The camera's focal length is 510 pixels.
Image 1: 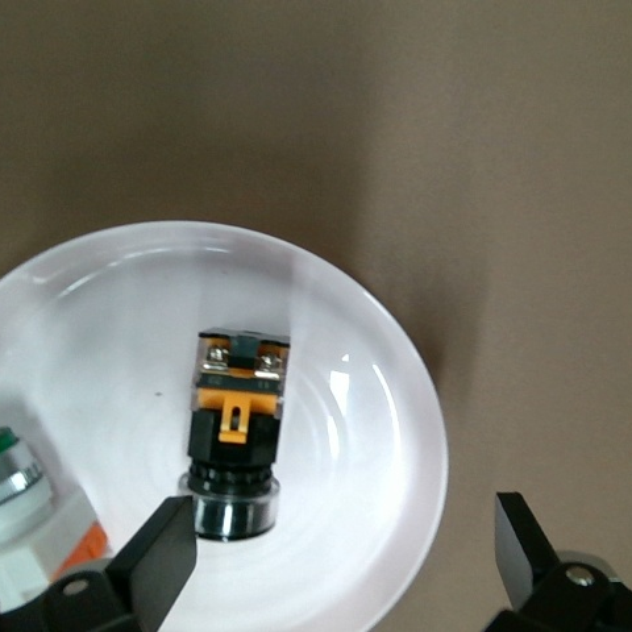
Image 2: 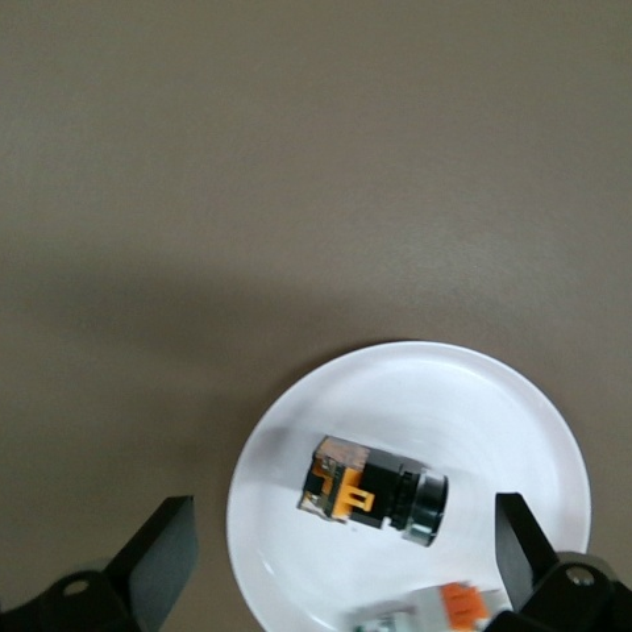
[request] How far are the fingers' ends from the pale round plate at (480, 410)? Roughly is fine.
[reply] about 122 millimeters
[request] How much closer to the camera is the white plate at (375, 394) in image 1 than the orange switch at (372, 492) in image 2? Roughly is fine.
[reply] 38 millimeters
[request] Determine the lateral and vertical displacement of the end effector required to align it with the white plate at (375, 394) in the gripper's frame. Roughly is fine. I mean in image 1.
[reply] 10 millimeters right, 26 millimeters up
